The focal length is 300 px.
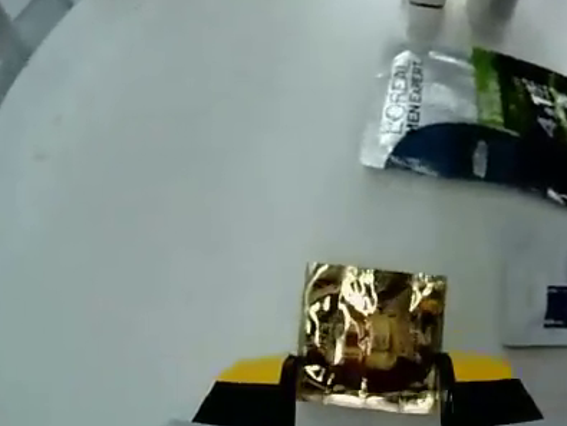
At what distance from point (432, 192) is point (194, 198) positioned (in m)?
0.13

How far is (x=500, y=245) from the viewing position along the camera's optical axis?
0.402 ft

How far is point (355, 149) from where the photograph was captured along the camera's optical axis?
0.16 meters

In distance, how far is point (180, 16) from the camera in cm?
27.7

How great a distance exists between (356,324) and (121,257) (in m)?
0.15

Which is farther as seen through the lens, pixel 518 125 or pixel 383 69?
pixel 383 69

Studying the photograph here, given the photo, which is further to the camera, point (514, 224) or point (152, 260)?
point (152, 260)

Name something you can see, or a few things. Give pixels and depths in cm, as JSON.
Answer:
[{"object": "small white sachet", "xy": [554, 297], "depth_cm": 10.4}, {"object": "green-and-black sachet", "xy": [487, 124], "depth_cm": 14.2}, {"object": "round white table", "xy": [155, 190], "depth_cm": 18.8}, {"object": "crinkled gold foil sachet", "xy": [371, 336], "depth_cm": 11.8}]

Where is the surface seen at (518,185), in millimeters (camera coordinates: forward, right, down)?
(127, 125, -17)

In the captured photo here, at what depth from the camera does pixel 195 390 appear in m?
0.14

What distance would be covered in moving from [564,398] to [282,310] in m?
0.16

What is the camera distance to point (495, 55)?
15.9cm

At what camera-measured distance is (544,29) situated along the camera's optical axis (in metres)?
0.16

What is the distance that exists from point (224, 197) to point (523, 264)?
0.543 ft

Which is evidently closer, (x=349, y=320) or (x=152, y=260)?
(x=349, y=320)

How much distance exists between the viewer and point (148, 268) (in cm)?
17.0

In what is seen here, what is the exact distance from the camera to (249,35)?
225 millimetres

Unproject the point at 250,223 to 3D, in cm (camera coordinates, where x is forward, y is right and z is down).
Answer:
(16.2, -1.8, 0.5)
